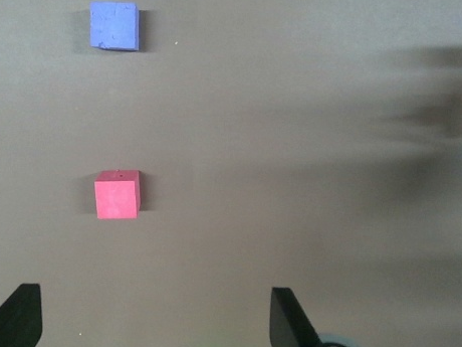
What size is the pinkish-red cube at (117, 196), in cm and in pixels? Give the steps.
Physical size ≈ 7.6 cm
Edge pixels: (117, 170), (117, 218)
Size in the image = 218 - 170 = 48 px
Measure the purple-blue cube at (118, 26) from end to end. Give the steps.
Physical size ≈ 6.4 cm
Edge pixels: (90, 26), (138, 26)
Size in the image = 138 - 90 = 48 px
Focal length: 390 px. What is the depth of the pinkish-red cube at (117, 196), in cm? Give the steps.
Distance = focal length × physical size / size in the image = 390 × 7.6 / 48 = 61.8 cm
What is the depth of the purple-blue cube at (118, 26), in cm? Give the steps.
Distance = focal length × physical size / size in the image = 390 × 6.4 / 48 = 52.0 cm
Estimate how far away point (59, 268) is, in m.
0.67
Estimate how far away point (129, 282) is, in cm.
67.6
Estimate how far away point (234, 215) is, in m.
0.65
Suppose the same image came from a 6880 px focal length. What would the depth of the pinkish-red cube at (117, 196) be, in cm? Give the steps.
Distance = focal length × physical size / size in the image = 6880 × 7.6 / 48 = 1089.3 cm
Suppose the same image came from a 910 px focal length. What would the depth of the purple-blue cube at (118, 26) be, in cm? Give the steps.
Distance = focal length × physical size / size in the image = 910 × 6.4 / 48 = 121.3 cm
